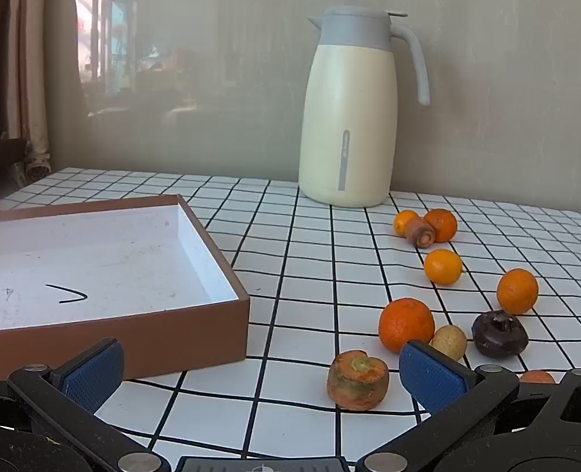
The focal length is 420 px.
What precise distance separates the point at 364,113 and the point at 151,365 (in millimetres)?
412

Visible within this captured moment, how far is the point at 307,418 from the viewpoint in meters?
0.219

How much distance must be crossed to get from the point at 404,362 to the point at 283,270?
0.256 metres

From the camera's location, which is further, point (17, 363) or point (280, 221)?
point (280, 221)

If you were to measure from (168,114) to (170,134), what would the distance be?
36mm

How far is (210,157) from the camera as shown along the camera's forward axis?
2.295ft

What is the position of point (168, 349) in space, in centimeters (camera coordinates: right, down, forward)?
(-7.2, 6.7, 23.4)

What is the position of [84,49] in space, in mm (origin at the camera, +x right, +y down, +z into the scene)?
(-369, -342, 644)

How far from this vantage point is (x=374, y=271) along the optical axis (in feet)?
1.304

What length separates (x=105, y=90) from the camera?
0.670 m

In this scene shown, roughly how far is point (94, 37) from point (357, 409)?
28.70 inches

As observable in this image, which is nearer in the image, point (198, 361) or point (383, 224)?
point (198, 361)

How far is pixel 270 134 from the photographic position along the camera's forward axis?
0.679 metres

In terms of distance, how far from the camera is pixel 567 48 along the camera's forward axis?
57.3cm

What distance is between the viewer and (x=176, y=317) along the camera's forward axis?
22.7cm

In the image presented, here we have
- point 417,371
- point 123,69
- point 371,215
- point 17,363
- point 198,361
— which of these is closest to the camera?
point 417,371

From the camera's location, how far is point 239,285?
26.5 centimetres
